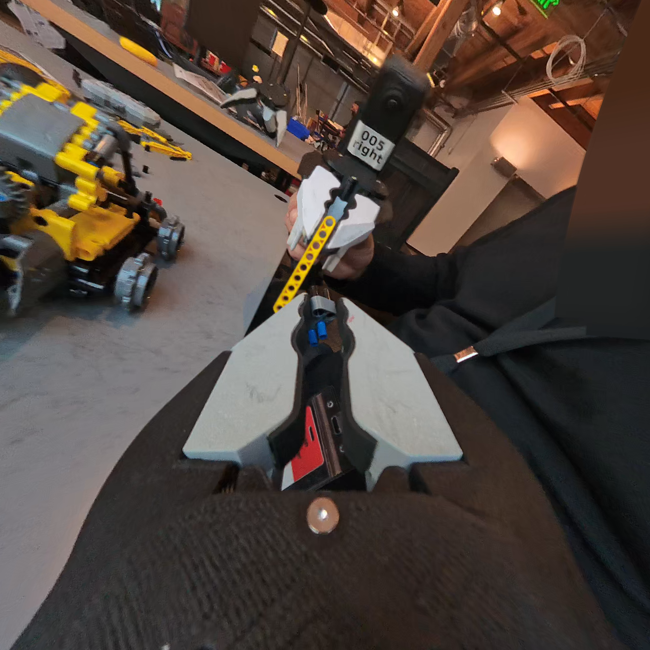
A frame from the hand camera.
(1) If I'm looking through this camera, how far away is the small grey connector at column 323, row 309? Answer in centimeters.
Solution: 13.6
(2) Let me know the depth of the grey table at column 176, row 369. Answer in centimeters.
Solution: 17.2
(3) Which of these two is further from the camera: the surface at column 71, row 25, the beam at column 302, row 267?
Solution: surface at column 71, row 25
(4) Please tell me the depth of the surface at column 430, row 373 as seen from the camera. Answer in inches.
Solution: 3.4
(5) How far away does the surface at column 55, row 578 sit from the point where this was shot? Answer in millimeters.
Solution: 91
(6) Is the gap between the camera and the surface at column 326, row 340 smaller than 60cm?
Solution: yep
